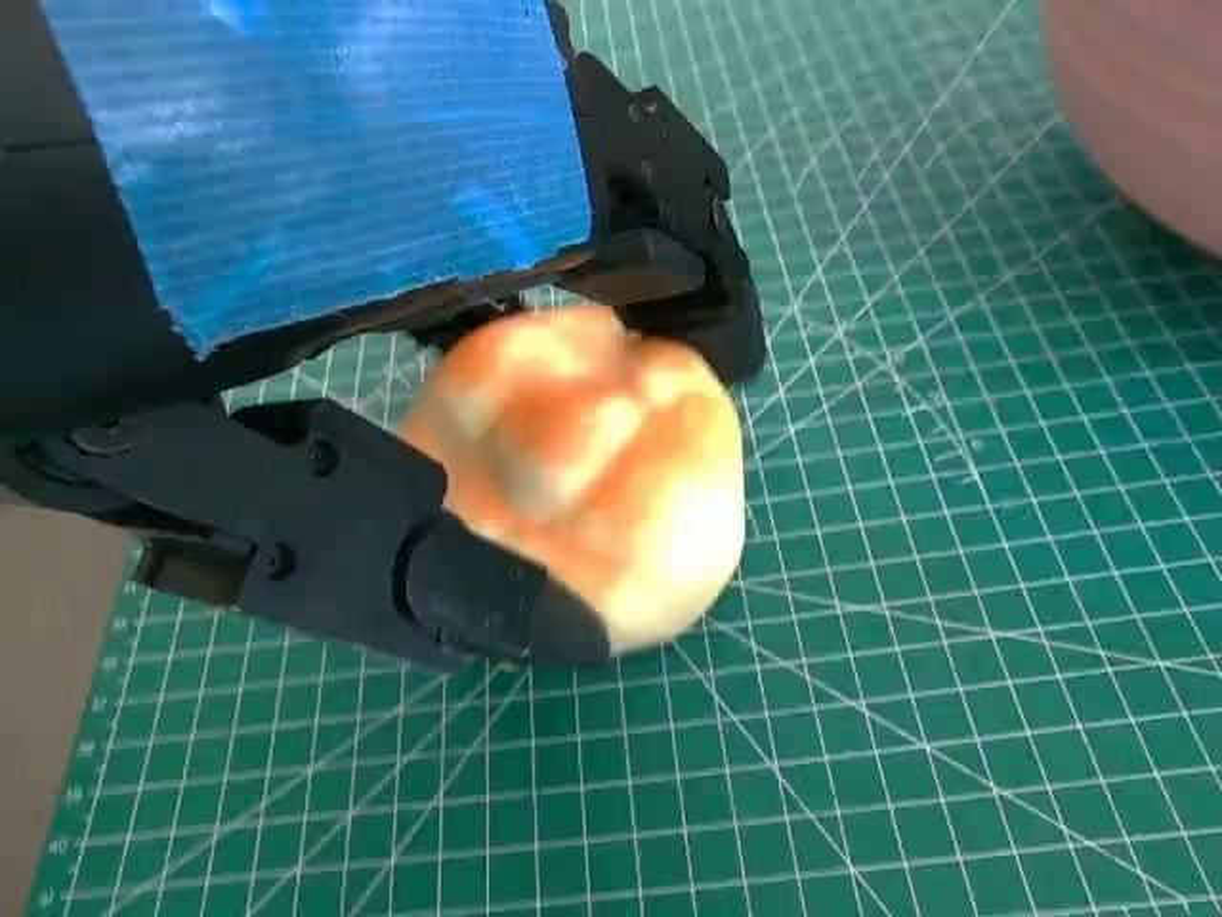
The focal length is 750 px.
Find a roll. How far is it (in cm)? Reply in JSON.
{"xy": [602, 469], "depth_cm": 12.9}
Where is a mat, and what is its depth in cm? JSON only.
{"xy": [955, 633], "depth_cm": 15.1}
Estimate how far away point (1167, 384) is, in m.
0.175
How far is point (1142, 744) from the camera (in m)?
0.136
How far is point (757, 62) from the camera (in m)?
0.268
